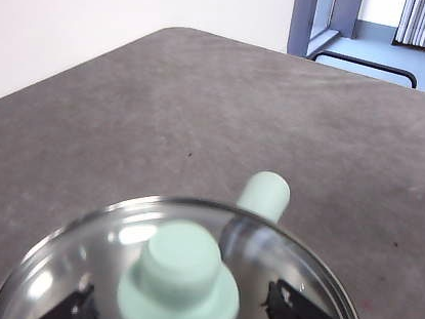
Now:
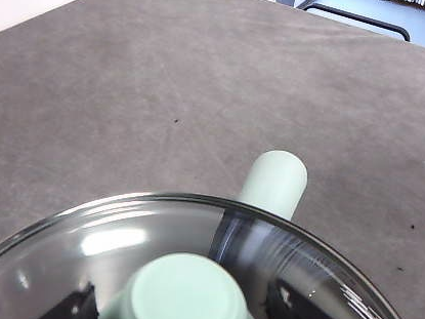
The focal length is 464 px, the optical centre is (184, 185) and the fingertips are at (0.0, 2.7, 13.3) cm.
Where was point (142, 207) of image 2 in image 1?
[158, 209]
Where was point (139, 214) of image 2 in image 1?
[155, 216]
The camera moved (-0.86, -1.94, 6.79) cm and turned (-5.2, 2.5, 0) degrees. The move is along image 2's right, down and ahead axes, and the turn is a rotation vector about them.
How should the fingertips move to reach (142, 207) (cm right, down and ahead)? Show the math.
Same point in image 1: (158, 209)
Lens distortion: small
Without the rotation = (158, 209) rotated by (5.2, -2.5, 0) degrees = (138, 167)
Disparity in y = 167 - 207 = -40 px
Pixels from centre = 167 - 185 = -18 px
Depth = (focal length · move down - pixels from centre · move ahead) / disparity = (464 · (-1.94) - (-18) · 6.79) / (-40) = (-900.16 - (-122.22)) / (-40) = -777.94 / (-40) = 19.4 cm
Right of the camera = (x - centre x) · depth / focal length = (142 - 184) · 19.4 / 464 = -1.8 cm
Down from the camera = (y - centre y) · depth / focal length = (207 - 185) · 19.4 / 464 = 0.9 cm
From the fingertips = (right, down, depth) - fingertips = (-1.8, 0.9, 19.4) - (0.0, 2.7, 13.3) = (-1.8, -1.8, 6.1) cm
Would the fingertips close on that exact spot? no
